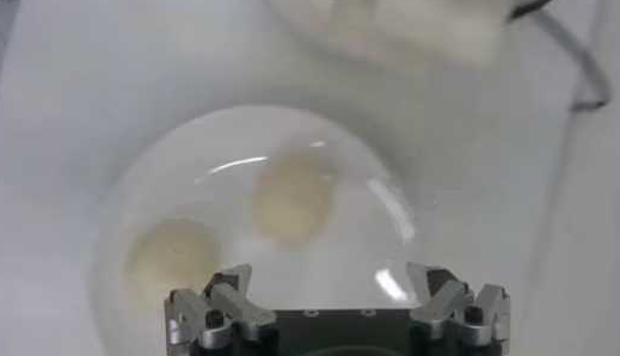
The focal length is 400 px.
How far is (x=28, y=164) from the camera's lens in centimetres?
34.1

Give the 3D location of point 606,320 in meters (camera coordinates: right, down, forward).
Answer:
(0.415, 0.200, 0.540)

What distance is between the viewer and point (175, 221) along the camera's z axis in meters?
0.374

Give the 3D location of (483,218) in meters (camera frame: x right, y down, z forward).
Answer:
(0.211, 0.049, 0.477)

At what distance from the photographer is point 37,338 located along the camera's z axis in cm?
34.9

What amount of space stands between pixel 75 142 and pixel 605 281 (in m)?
0.669

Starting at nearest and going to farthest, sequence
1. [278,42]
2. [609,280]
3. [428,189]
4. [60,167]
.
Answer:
[60,167] → [278,42] → [428,189] → [609,280]

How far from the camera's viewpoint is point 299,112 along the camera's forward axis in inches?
15.80

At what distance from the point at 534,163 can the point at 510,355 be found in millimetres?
248

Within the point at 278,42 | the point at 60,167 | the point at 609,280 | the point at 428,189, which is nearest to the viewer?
the point at 60,167

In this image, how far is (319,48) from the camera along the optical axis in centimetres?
40.9

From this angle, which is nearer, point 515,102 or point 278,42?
point 278,42

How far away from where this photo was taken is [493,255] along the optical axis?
1.590 ft

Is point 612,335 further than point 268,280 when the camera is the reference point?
Yes

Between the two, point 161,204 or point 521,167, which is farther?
point 521,167

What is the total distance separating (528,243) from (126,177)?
1.562 ft

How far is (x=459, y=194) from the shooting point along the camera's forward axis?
0.466 metres

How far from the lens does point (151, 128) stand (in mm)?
367

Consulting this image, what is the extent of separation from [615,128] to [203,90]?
53.9cm

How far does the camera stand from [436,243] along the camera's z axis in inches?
18.10

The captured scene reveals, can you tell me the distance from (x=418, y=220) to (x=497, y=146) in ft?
0.454

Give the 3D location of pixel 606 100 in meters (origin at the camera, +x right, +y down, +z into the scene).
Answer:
(0.397, -0.103, 0.521)

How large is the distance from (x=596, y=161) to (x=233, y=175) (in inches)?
18.89
